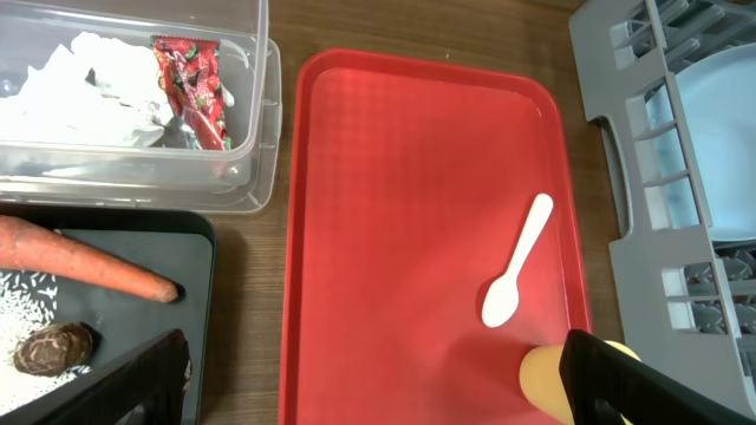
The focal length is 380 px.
If the red wrapper and the carrot were swept rightward together in the camera's view, which of the red wrapper or the carrot would be at the back, liable to be bumped from behind?
A) the carrot B) the red wrapper
A
Would the carrot be left of centre in a horizontally flipped copy of this image?
A) yes B) no
B
Which half, top or bottom, does the red wrapper occupy after the frame is given a three-quarter turn anticlockwise?
A) bottom B) top
B
